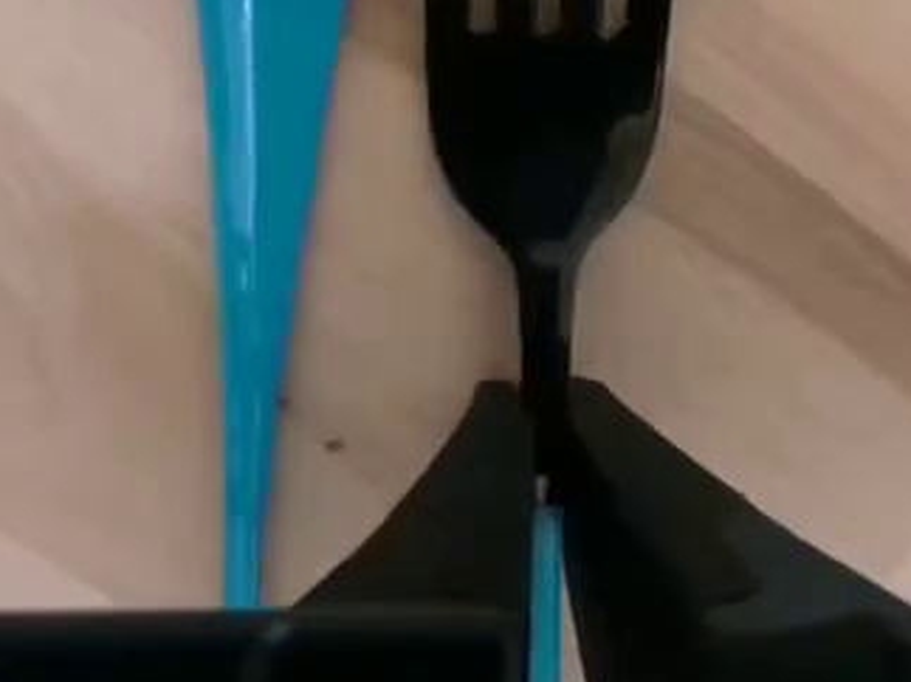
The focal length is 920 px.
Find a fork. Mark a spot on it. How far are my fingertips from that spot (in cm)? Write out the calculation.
Where the fingertips would meet: at (557, 417), depth ≈ 10.9 cm
Fork: at (545, 97), depth ≈ 9.0 cm
Ahead = object depth - fingertip depth = 9.0 - 10.9 = -1.9 cm
Right of the fingertips ≈ -0.3 cm
Down from the fingertips ≈ -3.5 cm
Distance = √(ahead² + right² + down²) = √((-1.9)² + (-0.3)² + (-3.5)²) = 4.0 cm
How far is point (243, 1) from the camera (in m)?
0.087
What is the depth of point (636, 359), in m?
0.100
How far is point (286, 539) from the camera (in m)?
0.104
